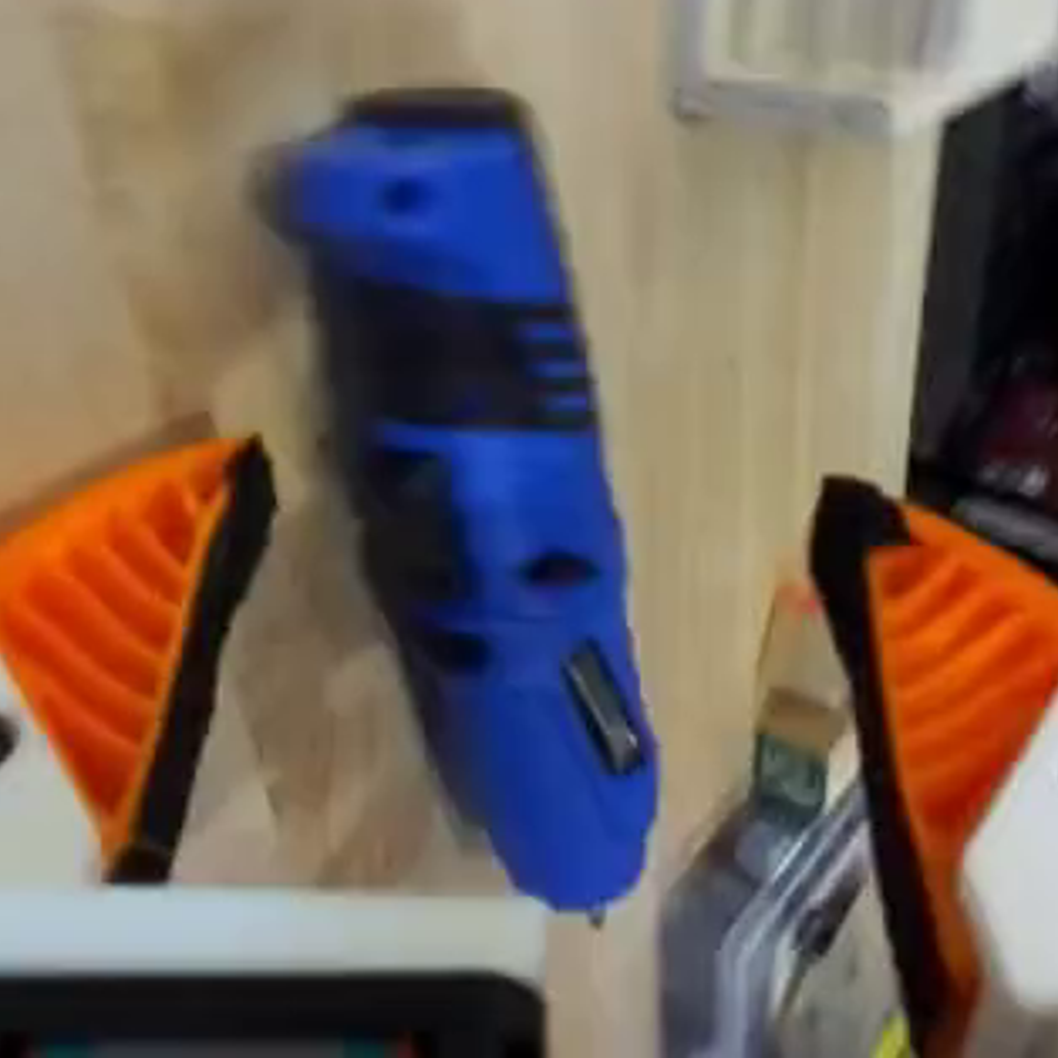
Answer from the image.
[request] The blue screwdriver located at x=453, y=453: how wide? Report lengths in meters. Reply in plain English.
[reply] The width across the blue screwdriver located at x=453, y=453 works out to 0.047 m.
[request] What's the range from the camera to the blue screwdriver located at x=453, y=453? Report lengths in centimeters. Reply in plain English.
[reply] From where the picture was taken, the blue screwdriver located at x=453, y=453 is about 21.1 cm away.
